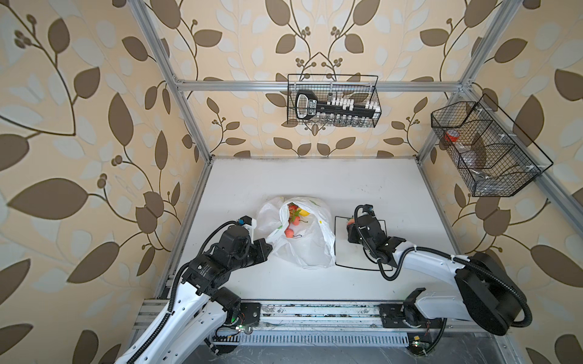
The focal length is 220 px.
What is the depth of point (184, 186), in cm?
102.2
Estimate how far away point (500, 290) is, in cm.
44.5
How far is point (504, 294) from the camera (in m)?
0.44
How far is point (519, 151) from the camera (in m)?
0.67
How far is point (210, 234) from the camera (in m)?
0.70
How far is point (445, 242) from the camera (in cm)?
93.0
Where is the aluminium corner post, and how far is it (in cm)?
(503, 18), 73.9 cm
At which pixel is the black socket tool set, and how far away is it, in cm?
(333, 110), 85.9 cm
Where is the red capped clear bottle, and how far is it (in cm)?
(452, 135), 89.3 cm
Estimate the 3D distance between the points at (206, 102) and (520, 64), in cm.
117.1
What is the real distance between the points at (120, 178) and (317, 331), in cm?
78.2
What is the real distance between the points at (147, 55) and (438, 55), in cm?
107.9
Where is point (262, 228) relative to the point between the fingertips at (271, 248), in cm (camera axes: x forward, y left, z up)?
8.2, 4.5, 5.0
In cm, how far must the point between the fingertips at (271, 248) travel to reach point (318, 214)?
19.3
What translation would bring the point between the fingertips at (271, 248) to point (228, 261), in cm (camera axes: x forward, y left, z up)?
-20.3, 7.9, 3.1
